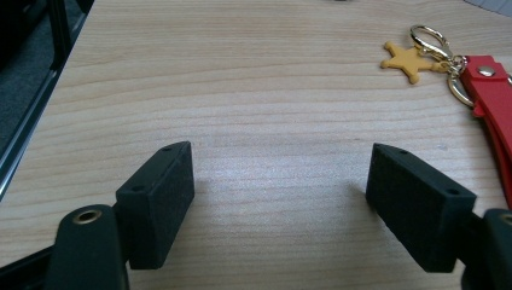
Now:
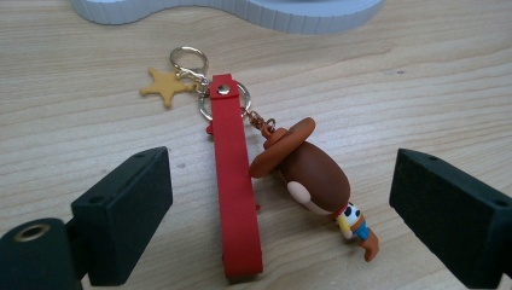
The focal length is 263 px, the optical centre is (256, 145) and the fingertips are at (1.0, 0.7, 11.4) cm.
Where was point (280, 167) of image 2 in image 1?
out of view
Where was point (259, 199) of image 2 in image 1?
out of view
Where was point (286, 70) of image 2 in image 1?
out of view
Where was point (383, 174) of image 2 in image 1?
out of view
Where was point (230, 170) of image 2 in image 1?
out of view
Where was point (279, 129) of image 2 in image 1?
out of view
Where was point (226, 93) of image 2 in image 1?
[490, 75]
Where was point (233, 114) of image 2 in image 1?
[506, 98]
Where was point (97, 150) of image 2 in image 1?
[346, 115]
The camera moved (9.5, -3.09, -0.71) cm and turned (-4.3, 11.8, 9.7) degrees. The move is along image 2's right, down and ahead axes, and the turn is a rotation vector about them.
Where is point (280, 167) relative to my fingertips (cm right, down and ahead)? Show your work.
In image 1: out of view, so can't triangulate
Estimated depth ≈ 11.9 cm
Right of the camera = (x - centre x) × depth / focal length = (280 - 256) × 11.9 / 263 = 1.1 cm
Down from the camera = (y - centre y) × depth / focal length = (167 - 145) × 11.9 / 263 = 1.0 cm
Offset = (right, down, depth) - fingertips = (1.1, 1.0, 11.9) - (1.0, 0.7, 11.4) = (0.1, 0.3, 0.5) cm
Would the fingertips close on that exact spot? yes
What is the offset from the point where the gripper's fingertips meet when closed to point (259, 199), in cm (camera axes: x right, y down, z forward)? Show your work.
In image 1: out of view, so can't triangulate
Estimated depth ≈ 13.3 cm
Right of the camera = (x - centre x) × depth / focal length = (259 - 256) × 13.3 / 263 = 0.2 cm
Down from the camera = (y - centre y) × depth / focal length = (199 - 145) × 13.3 / 263 = 2.7 cm
Offset = (right, down, depth) - fingertips = (0.2, 2.7, 13.3) - (1.0, 0.7, 11.4) = (-0.8, 2.0, 1.9) cm
Would the fingertips close on that exact spot? no
